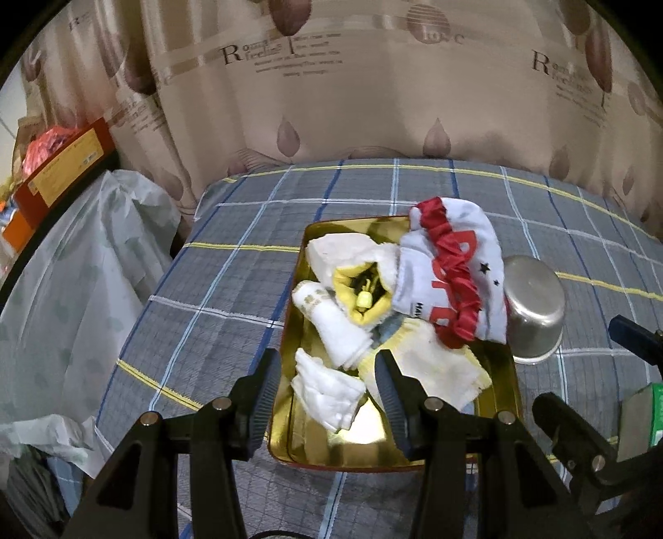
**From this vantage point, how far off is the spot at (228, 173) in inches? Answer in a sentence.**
I'd say 20.3 inches.

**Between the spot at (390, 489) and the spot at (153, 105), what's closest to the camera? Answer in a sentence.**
That would be the spot at (390, 489).

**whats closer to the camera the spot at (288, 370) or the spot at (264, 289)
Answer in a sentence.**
The spot at (288, 370) sits closer.

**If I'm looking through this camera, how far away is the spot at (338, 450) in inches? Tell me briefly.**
Roughly 6.7 inches.

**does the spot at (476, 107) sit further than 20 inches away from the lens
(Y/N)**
N.

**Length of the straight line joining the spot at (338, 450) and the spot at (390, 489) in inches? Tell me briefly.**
approx 2.1 inches

